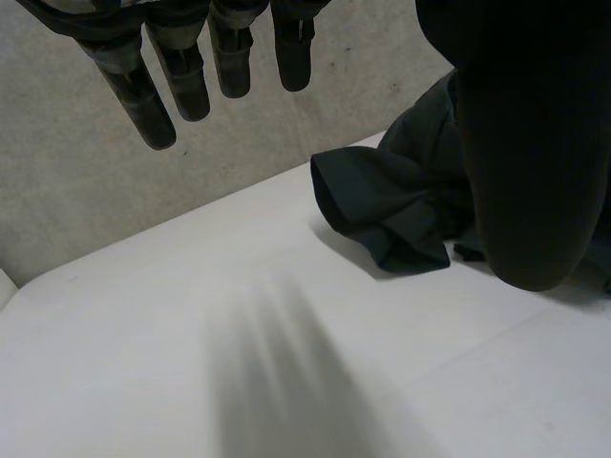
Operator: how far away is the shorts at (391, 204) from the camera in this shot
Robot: Roughly 33.6 centimeters.
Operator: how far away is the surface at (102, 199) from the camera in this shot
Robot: Roughly 64.9 centimeters.
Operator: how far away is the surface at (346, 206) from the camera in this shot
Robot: Roughly 34.4 centimeters.
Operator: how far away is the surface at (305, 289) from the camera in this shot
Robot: Roughly 35.5 centimeters.
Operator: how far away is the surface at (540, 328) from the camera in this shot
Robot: Roughly 23.9 centimeters.
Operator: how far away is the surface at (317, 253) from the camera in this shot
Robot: Roughly 40.8 centimeters.
